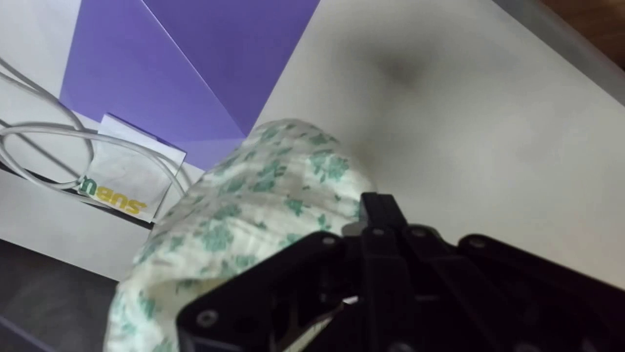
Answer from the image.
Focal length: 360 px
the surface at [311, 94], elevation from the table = 0.0cm
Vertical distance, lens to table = 50.1cm
